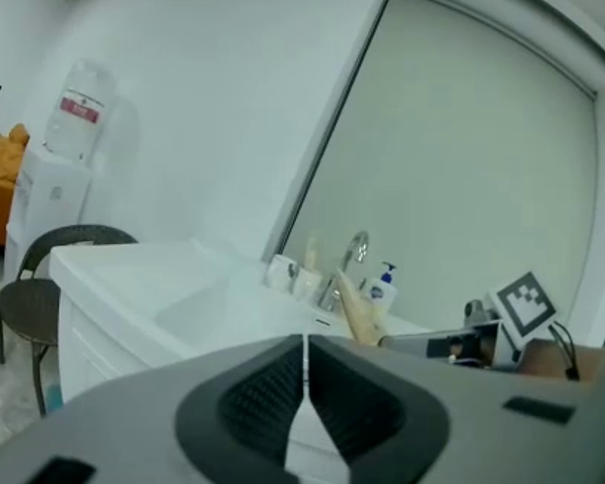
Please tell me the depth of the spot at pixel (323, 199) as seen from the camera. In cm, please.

87.4 centimeters

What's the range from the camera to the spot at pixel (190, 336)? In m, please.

0.429 meters

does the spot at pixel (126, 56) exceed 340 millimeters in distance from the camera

yes

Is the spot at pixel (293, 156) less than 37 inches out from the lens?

yes

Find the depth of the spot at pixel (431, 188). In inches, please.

32.1 inches

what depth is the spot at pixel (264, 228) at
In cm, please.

74.4 centimeters

